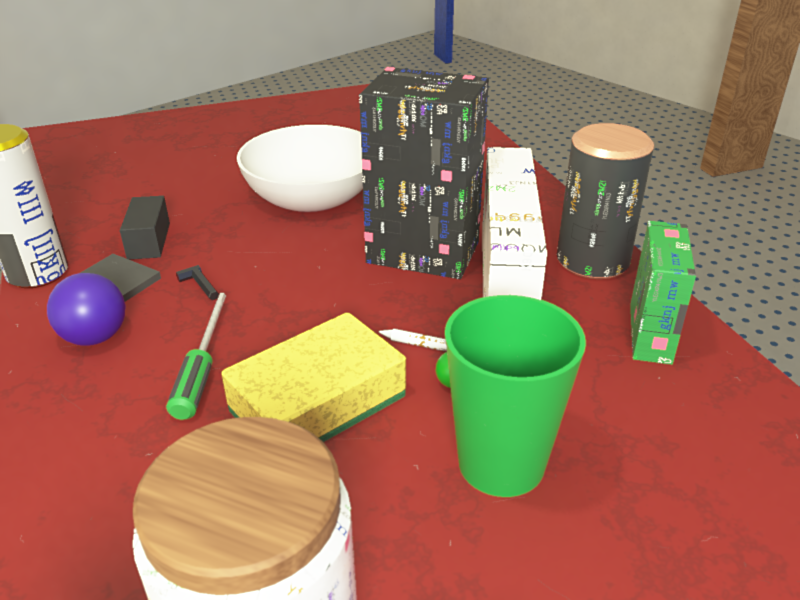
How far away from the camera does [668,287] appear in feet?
1.770

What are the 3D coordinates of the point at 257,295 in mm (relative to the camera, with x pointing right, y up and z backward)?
(-123, 4, -656)

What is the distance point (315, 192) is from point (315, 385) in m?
0.271

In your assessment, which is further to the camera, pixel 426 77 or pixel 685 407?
pixel 426 77

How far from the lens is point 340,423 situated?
0.515m

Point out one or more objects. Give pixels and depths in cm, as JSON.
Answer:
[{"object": "hex key", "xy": [199, 279], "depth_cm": 66.2}, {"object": "bowl", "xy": [304, 165], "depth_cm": 83.5}]

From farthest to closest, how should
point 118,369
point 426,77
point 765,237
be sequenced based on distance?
point 765,237
point 426,77
point 118,369

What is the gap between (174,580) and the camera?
0.272 meters

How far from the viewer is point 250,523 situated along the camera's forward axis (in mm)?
280

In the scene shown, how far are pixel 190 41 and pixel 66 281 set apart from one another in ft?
8.680

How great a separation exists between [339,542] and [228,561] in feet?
0.153

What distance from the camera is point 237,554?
0.269m

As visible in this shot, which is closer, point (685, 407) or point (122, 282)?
point (685, 407)

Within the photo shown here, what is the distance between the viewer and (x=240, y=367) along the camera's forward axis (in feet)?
1.708

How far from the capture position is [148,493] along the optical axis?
0.292 m

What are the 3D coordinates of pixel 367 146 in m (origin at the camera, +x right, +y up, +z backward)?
(-0.027, 0.127, -0.628)

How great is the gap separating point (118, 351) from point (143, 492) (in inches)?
12.92

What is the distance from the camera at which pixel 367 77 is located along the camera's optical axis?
323.0 cm
